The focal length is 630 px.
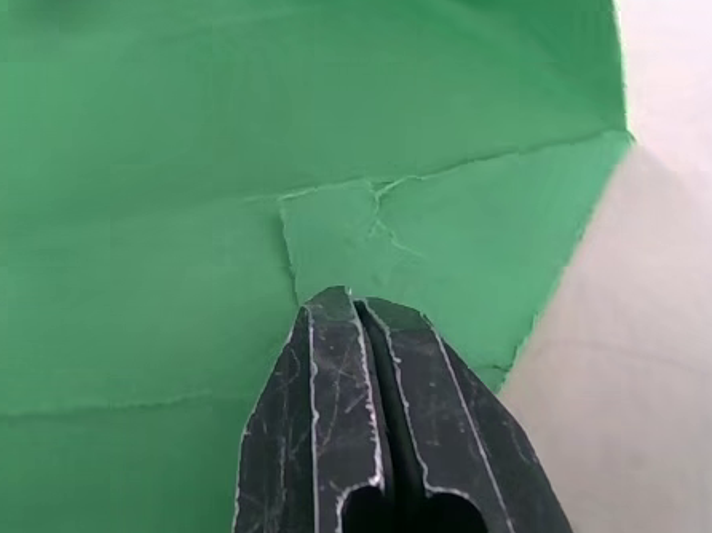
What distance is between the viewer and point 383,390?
6.9cm

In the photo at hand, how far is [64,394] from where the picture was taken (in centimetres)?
10.2

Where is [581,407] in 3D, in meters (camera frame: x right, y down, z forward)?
(0.038, 0.024, 0.108)

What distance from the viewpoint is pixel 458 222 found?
0.12m

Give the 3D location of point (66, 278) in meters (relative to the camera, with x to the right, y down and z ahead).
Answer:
(-0.053, 0.002, 0.112)

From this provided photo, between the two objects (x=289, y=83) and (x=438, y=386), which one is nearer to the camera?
(x=438, y=386)

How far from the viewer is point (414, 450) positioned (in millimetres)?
62

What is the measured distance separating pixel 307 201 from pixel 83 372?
5.0cm

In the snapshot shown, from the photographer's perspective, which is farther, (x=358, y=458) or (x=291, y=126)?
(x=291, y=126)

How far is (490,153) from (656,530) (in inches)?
2.77

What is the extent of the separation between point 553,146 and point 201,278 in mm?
73

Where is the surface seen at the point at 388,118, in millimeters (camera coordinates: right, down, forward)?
(7, -30, 128)

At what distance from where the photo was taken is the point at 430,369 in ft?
0.23

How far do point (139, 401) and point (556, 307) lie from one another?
0.243 feet

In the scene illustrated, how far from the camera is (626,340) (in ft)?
0.38

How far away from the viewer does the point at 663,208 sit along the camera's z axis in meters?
0.13

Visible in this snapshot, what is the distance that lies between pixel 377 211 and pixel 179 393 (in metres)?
0.05

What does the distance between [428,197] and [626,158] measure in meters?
0.04

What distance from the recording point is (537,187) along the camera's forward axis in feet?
0.40

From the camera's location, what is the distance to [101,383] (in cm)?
10.3

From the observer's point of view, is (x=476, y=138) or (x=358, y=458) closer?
(x=358, y=458)
